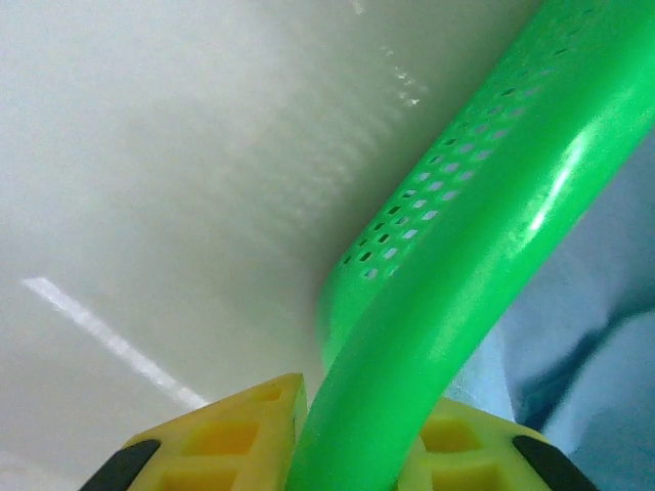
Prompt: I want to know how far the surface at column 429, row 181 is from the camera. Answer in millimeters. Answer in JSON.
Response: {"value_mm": 136}

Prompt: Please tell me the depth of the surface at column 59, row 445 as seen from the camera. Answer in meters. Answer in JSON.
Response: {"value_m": 0.137}

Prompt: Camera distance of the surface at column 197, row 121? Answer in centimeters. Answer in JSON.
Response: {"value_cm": 12.6}

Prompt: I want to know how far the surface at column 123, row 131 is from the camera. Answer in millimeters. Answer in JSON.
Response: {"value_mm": 120}

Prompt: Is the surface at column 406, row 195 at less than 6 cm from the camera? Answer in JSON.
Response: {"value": false}

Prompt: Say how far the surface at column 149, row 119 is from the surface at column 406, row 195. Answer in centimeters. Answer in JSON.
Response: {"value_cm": 8.8}

